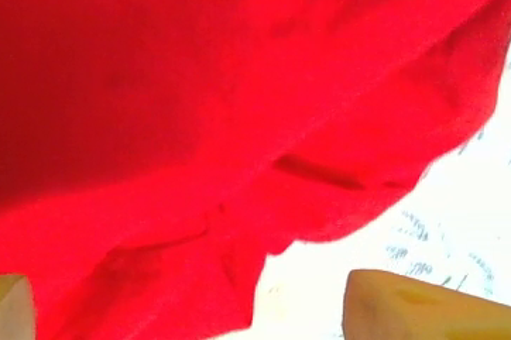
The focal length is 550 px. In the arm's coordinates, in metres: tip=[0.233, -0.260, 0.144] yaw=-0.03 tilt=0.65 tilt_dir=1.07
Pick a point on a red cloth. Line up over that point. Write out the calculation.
Red cloth: at (112, 27)
Spot straight below the gripper: (100, 234)
Error right in the picture ~ 0.001 m
Error up in the picture ~ 0.063 m
Picture right, in the arm's axes = (cos(yaw), sin(yaw)) = (cos(-0.03), sin(-0.03)) = (1.000, -0.030)
Picture up, in the arm's axes = (-sin(yaw), cos(yaw)) = (0.030, 1.000)
Move = error right * picture right + error up * picture up = 0.001 * (1.000, -0.030) + 0.063 * (0.030, 1.000) = (0.003, 0.063) m
Goal = tip + move = (0.233, -0.260) + (0.003, 0.063) = (0.236, -0.197) m
Distance to move = sqrt(0.003**2 + 0.063**2) = 0.063 m
Already lined up (within 0.02 m)? 0.063 >= 0.02, so no
